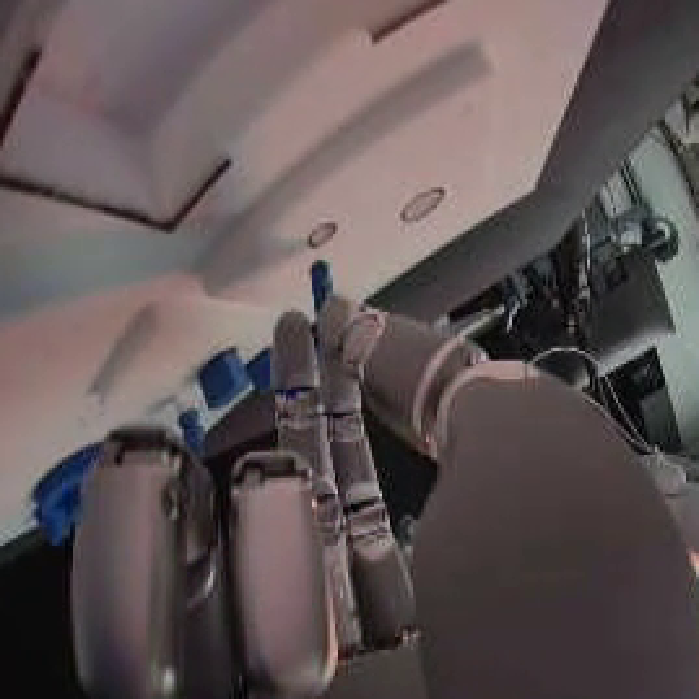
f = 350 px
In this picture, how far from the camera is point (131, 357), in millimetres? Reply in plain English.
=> Measured from the camera, point (131, 357) is 133 mm away.
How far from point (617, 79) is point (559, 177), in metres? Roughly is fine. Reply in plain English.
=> Measured point to point, point (559, 177) and point (617, 79) are 0.11 m apart.
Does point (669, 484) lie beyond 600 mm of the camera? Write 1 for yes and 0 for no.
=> 0
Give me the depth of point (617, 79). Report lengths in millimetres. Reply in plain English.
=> Looking through the camera, point (617, 79) is about 126 mm away.
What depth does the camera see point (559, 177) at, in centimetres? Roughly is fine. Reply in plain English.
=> Point (559, 177) sits 24 cm from the camera.
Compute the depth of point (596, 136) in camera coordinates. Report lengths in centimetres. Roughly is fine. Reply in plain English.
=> The range from the camera to point (596, 136) is 18 cm.
